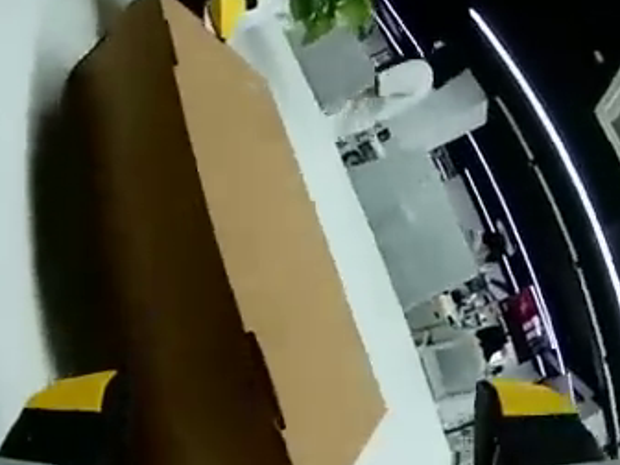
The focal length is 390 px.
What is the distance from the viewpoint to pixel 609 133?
2.459 m

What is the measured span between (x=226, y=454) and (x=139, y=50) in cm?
22.2

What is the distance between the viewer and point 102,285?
201 millimetres

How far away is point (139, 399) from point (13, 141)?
6.41 inches

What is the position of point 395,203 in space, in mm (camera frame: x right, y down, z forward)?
(261, -85, 1163)

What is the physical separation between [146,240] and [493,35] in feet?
14.219

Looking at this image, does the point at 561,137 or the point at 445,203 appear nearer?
the point at 445,203

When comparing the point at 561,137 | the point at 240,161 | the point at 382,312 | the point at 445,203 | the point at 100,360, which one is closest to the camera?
the point at 100,360

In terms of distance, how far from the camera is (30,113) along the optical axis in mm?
193

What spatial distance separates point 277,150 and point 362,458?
33.1 cm

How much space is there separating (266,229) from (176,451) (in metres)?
0.121

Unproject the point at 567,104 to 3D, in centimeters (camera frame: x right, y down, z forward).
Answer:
(251.1, -118.0, 301.2)

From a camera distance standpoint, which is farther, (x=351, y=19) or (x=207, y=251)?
(x=351, y=19)

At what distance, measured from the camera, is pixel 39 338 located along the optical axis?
5.89 inches

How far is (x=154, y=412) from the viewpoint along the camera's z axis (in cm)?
15.3

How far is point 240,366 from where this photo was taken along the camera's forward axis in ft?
0.461

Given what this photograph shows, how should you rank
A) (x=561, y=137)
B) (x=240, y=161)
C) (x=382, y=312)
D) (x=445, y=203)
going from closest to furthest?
(x=240, y=161), (x=382, y=312), (x=445, y=203), (x=561, y=137)

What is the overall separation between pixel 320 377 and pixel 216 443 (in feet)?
0.199

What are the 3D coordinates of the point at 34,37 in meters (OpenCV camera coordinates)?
(-0.207, -0.146, 0.212)

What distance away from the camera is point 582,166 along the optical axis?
3.305 m

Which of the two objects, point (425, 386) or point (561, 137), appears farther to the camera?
point (561, 137)

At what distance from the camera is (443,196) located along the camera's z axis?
1.162m

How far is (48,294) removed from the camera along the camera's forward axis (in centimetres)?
16.5
